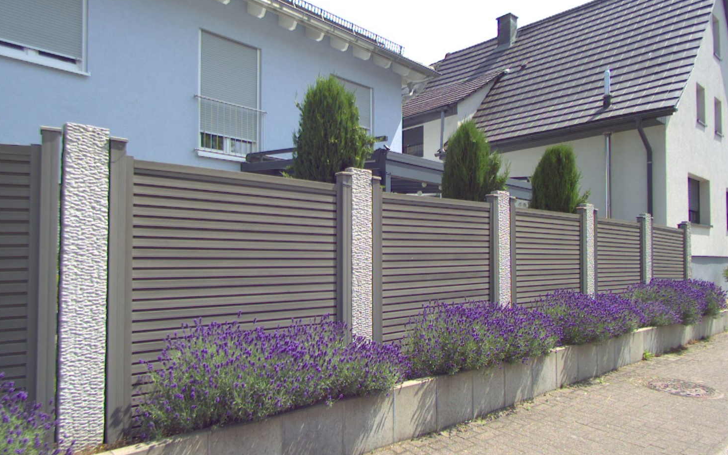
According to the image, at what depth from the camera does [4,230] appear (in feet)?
8.63

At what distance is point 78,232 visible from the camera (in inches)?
112

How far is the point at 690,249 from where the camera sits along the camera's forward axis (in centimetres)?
1260

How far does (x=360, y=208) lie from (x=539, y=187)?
172 inches

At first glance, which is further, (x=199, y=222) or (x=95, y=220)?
(x=199, y=222)

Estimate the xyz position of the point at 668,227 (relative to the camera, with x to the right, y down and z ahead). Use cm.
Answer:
(576, 2, 986)

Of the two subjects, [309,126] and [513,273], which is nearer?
[309,126]

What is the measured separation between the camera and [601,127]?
1268cm

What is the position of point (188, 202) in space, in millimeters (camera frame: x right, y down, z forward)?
(-1215, -167, 3321)

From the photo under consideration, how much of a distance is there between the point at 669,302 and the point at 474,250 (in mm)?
4159

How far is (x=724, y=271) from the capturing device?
585 inches

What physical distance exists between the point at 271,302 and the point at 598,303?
13.5 ft

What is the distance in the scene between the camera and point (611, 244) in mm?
8088

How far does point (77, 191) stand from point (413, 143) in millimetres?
15302

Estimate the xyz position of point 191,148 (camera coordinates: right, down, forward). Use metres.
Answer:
(-3.03, -1.34, 8.46)

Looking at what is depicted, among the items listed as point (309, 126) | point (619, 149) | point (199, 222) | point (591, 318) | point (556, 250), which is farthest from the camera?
point (619, 149)

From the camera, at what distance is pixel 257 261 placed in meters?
3.71

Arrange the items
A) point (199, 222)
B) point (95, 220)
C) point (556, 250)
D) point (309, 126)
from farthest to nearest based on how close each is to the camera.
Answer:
point (556, 250)
point (309, 126)
point (199, 222)
point (95, 220)

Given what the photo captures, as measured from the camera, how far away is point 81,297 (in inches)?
111

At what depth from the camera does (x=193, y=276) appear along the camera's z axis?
11.0ft

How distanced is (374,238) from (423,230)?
2.33ft

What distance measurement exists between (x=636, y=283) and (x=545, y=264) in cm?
264

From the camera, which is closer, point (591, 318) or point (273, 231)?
point (273, 231)
